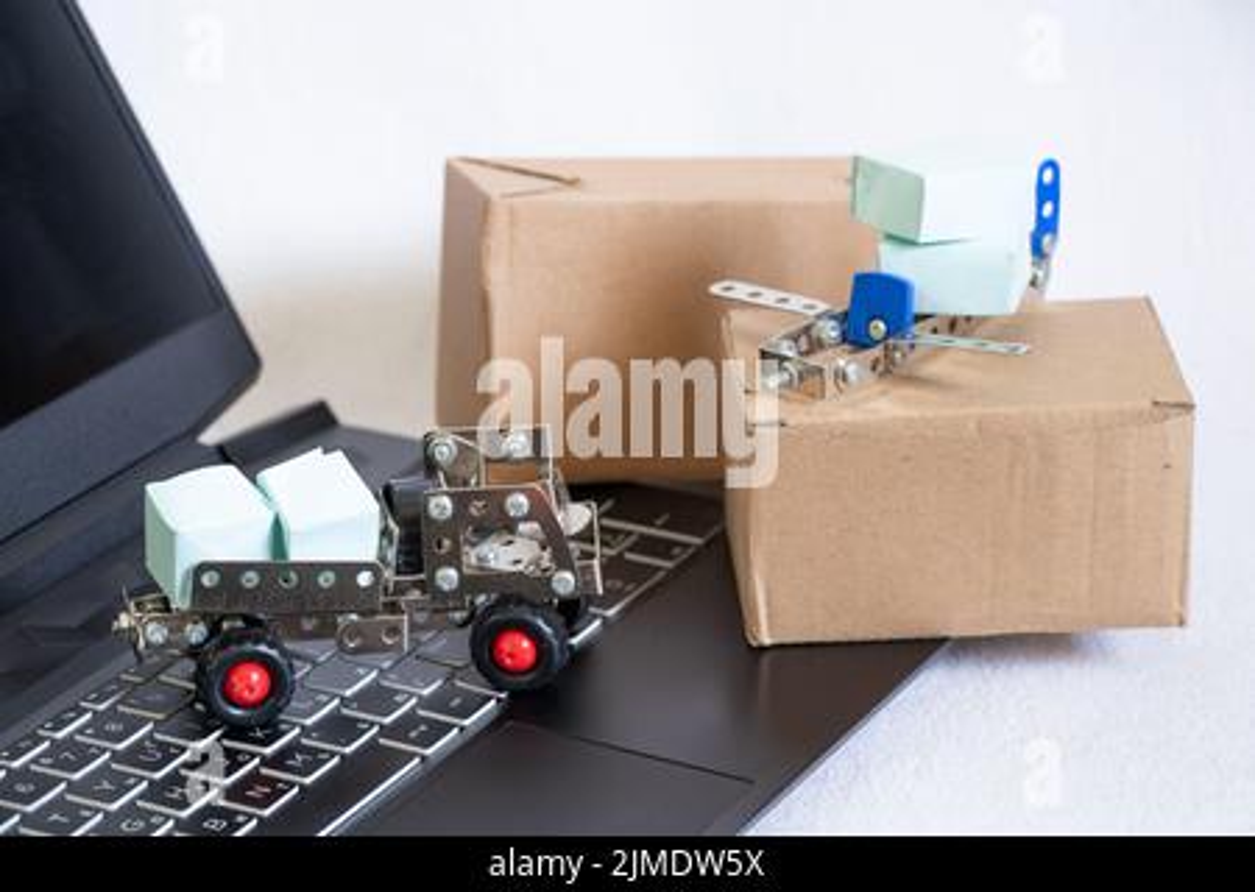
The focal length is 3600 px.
camera depth of the keyboard key at x=347, y=793:
93.9 cm
depth to the mint green foam block at x=944, y=199:
101.7 cm
range the keyboard key at x=347, y=793 to the mint green foam block at x=944, y=199:
24.1 cm
the cardboard box at x=974, y=489 depth from viewpoint:
100.7 cm
the blue metal piece at x=1047, y=210 distance from lens:
107.6 cm
camera-to-point x=1030, y=466 distance:
100.5 cm
